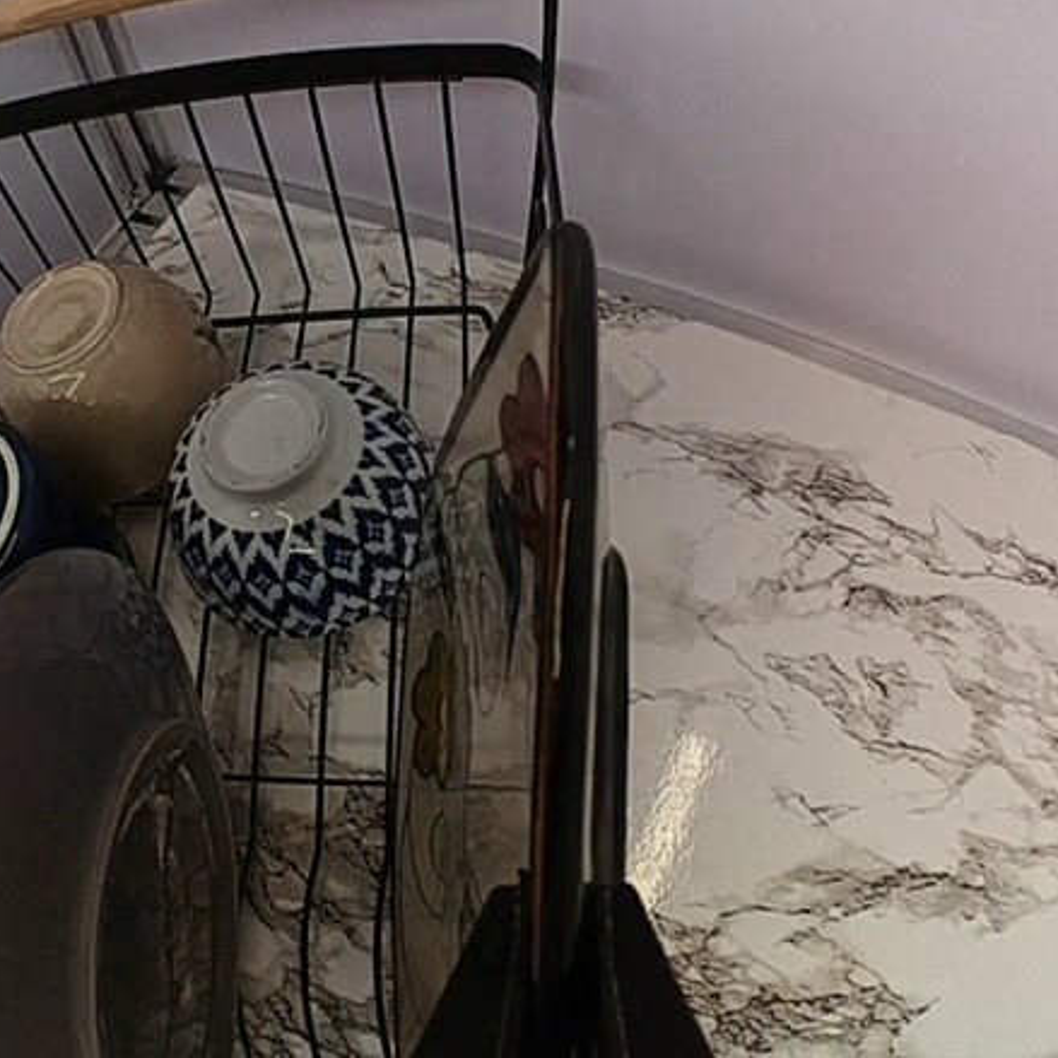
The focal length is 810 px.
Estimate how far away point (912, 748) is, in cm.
30.6
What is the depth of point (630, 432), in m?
0.374
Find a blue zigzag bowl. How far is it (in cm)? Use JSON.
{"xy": [302, 468], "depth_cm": 27.1}
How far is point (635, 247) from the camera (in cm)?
40.9
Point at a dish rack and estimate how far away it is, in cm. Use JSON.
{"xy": [312, 225], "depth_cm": 43.2}
